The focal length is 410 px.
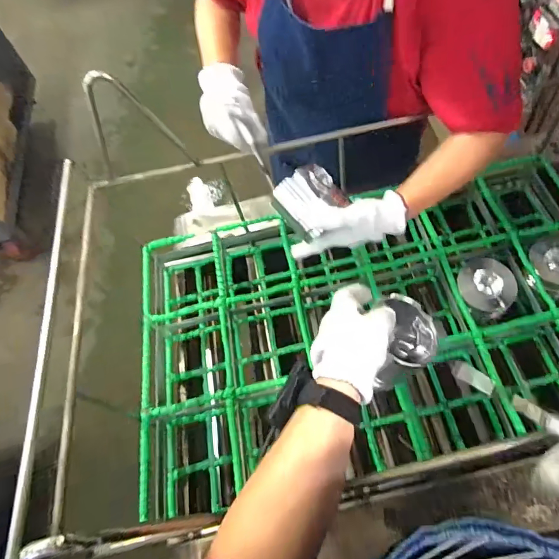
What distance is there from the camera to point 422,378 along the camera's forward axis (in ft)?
2.26

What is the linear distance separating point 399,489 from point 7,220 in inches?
70.67

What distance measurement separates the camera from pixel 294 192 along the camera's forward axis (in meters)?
0.58

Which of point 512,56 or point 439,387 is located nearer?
point 512,56

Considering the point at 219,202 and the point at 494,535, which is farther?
the point at 219,202

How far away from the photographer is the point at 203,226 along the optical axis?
0.91 m

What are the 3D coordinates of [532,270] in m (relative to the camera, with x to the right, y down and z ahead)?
(0.429, -0.016, 0.652)

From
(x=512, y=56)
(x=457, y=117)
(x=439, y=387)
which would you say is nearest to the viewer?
(x=512, y=56)

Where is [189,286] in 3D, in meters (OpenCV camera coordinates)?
(-0.184, 0.010, 0.887)

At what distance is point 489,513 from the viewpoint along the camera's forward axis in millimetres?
567

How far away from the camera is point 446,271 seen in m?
0.68

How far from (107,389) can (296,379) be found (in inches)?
56.82

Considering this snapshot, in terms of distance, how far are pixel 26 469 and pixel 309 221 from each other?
16.24 inches

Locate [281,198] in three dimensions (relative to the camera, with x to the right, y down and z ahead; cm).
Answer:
(0.6, -11.9, 58.5)

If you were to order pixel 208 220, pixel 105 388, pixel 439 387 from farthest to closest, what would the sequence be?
pixel 105 388 → pixel 208 220 → pixel 439 387

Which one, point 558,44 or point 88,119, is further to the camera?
point 88,119

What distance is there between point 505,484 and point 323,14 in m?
0.71

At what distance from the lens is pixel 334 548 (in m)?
0.59

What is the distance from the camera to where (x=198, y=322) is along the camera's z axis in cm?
81.7

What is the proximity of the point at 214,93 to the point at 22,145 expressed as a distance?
1.70m

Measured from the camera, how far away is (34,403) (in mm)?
445

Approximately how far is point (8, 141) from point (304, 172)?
1.86 metres

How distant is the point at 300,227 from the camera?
59.7 cm
